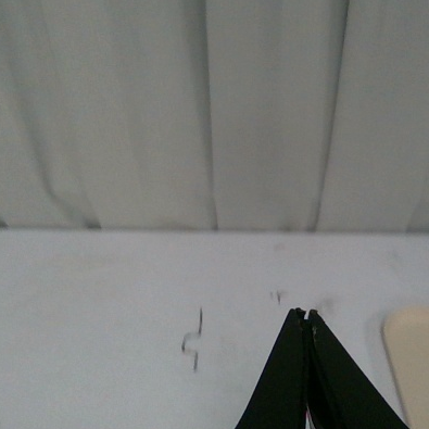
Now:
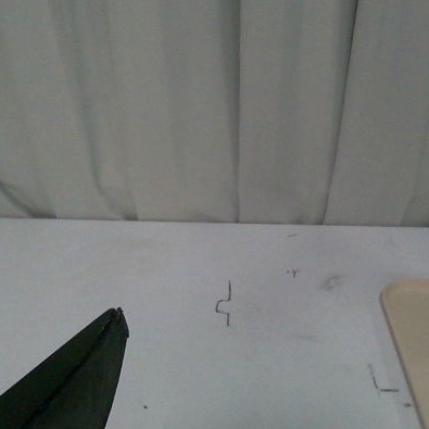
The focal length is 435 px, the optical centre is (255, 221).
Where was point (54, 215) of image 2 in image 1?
[4, 224]
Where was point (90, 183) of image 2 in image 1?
[39, 188]
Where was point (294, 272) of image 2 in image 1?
[279, 295]
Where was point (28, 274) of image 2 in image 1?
out of view
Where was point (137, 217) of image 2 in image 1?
[100, 226]
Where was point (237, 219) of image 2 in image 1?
[215, 227]
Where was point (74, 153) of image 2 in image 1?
[15, 155]
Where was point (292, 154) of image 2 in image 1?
[276, 154]
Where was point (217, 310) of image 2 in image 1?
[184, 347]
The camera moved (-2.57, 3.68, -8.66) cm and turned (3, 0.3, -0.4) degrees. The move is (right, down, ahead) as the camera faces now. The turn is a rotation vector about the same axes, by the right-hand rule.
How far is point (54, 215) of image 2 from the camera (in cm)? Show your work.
Match in image 1: (4, 224)
Lens distortion: small
Corrected for the turn = (4, 224) rotated by (-3, -0.3, 0.4) degrees = (0, 245)
Shift in x = 0 - 54 = -54 px
Pixels from centre = 0 - 255 = -255 px
Depth = (focal length · move right - pixels from centre · move ahead) / shift = (435 · (-2.57) - (-255) · (-8.66)) / (-54) = (-1117.95 - 2208.3) / (-54) = -3326.25 / (-54) = 61.6 cm
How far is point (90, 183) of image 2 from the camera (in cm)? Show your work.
Match in image 1: (39, 188)
Lens distortion: small
Corrected for the turn = (39, 188) rotated by (-3, -0.3, 0.4) degrees = (37, 209)
Shift in x = 37 - 90 = -53 px
Pixels from centre = 37 - 255 = -218 px
Depth = (focal length · move right - pixels from centre · move ahead) / shift = (435 · (-2.57) - (-218) · (-8.66)) / (-53) = (-1117.95 - 1887.88) / (-53) = -3005.83 / (-53) = 56.7 cm
